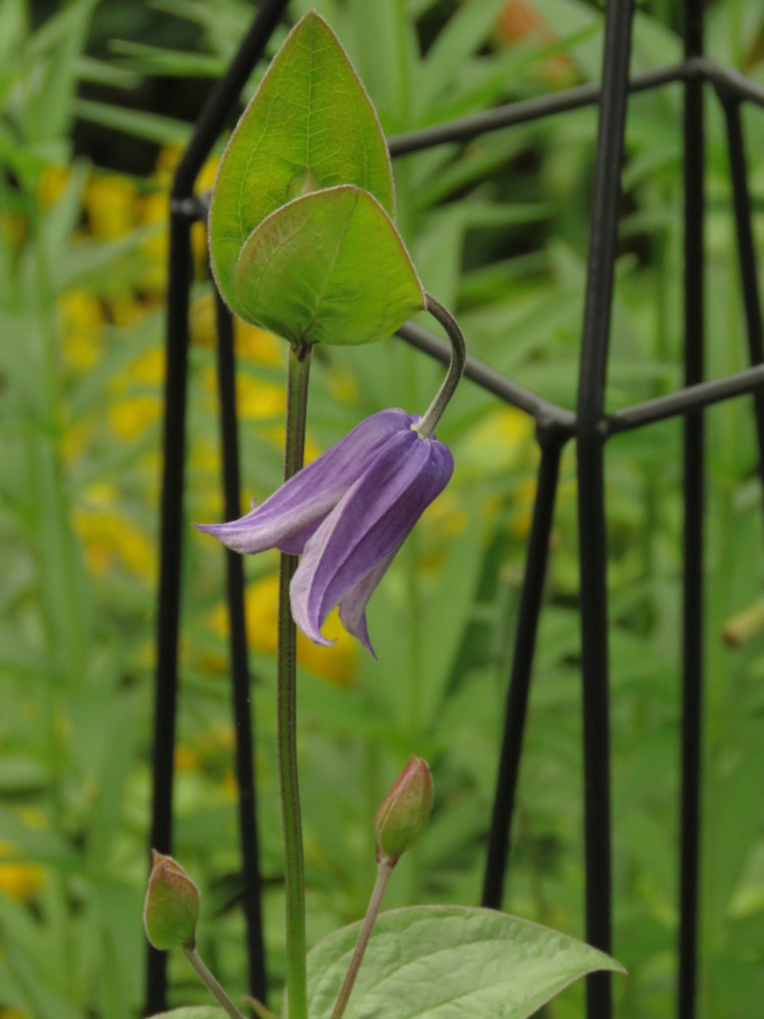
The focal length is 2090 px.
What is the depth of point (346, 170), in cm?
44.2
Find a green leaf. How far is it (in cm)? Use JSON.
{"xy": [448, 965], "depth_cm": 48.4}
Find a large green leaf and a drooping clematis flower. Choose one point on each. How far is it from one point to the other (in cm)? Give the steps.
Large green leaf: at (295, 143), depth ≈ 44.0 cm
Drooping clematis flower: at (346, 516), depth ≈ 43.5 cm
Difference across the image ≈ 7.9 cm
Depth difference = 44.0 - 43.5 = 0.5 cm
Total distance = √(difference across the image² + depth difference²) = √(7.9² + 0.5²) = 7.9 cm
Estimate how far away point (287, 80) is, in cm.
43.4
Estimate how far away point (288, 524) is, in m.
0.435
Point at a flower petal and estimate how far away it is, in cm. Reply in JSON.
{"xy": [311, 491], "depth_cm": 43.7}
